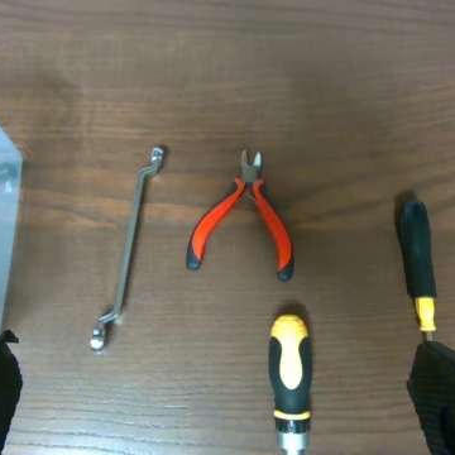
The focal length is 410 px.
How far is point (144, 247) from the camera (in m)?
0.32
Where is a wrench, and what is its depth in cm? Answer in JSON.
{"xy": [157, 153], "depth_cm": 33.9}
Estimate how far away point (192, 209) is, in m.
0.33
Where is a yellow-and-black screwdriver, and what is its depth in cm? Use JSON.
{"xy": [288, 346], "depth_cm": 27.5}
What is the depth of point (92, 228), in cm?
32.8
